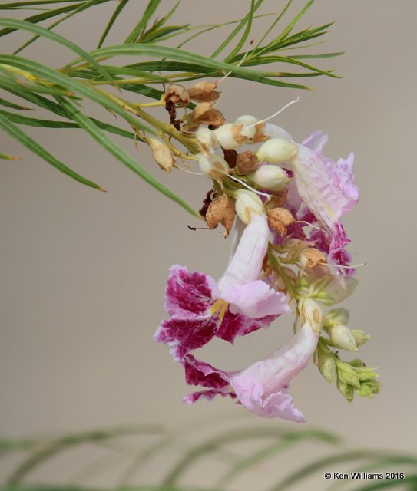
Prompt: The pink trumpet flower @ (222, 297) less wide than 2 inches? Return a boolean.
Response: True

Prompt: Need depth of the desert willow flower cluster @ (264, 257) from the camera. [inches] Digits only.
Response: 13.2

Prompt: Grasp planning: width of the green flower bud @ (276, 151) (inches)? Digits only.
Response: 0.3

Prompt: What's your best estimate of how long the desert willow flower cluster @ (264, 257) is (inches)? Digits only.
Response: 3.9

